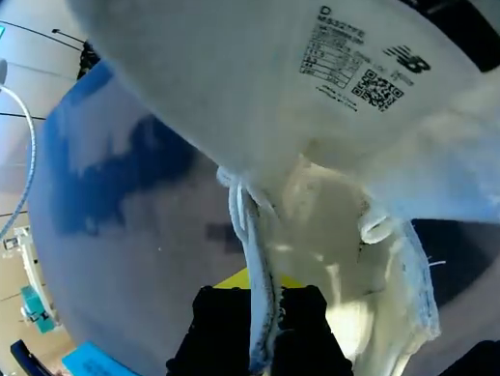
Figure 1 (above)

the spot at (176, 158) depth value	191 millimetres
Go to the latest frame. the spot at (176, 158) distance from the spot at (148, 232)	89 millimetres
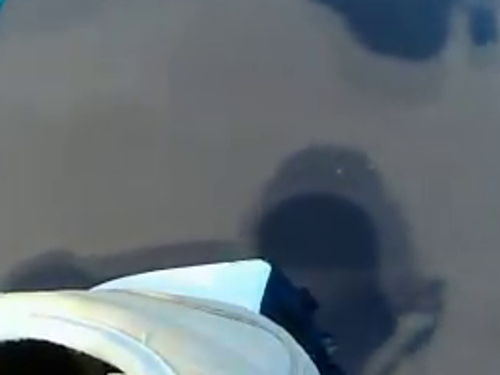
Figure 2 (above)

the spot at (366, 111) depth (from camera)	231 millimetres
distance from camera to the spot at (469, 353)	198 millimetres
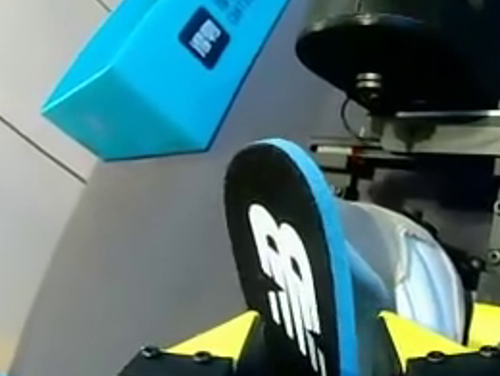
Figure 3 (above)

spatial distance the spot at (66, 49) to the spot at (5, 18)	359 millimetres
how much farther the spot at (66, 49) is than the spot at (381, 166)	1534 millimetres
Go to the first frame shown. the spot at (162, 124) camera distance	194 millimetres
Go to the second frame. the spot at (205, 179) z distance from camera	239 millimetres
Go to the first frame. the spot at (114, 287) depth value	238 millimetres
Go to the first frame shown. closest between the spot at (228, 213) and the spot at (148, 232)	the spot at (228, 213)
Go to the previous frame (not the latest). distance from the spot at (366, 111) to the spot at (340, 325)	129 millimetres
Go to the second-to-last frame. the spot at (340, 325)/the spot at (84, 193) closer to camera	the spot at (340, 325)
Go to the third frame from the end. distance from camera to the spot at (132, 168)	209 millimetres
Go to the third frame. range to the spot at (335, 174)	210 millimetres
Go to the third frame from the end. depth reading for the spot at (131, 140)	208 millimetres
